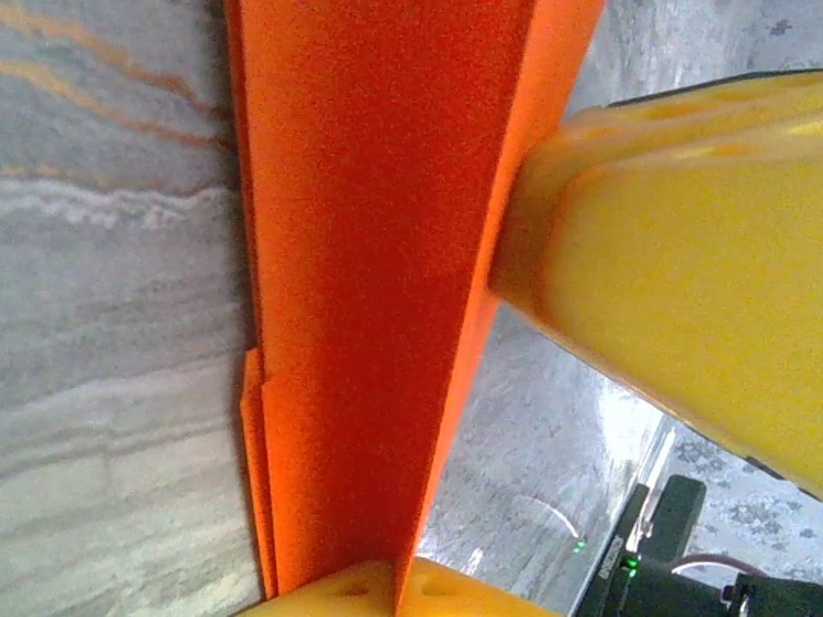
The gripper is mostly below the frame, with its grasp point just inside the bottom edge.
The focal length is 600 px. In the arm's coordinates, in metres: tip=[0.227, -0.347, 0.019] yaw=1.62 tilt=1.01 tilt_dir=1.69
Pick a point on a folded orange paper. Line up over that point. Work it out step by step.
Folded orange paper: at (371, 261)
Spot straight below the gripper: (351, 575)
Error right in the image ≈ -0.013 m (as if seen from straight overhead; perspective puts the point's pixel right of the landing spot)
Error up in the image ≈ 0.055 m
Image right, in the arm's axes = (cos(yaw), sin(yaw)) = (cos(1.62), sin(1.62)) = (-0.049, 0.999)
Image up, in the arm's axes = (-sin(yaw), cos(yaw)) = (-0.999, -0.049)
Move = error right · image right + error up · image up = -0.013 · (-0.049, 0.999) + 0.055 · (-0.999, -0.049) = (-0.054, -0.016) m
Target = tip + move = (0.227, -0.347) + (-0.054, -0.016) = (0.173, -0.363) m
Distance to move = √((-0.054)² + (-0.016)²) = 0.056 m
Lined up before moving (within 0.02 m)? 0.056 ≥ 0.02, so no
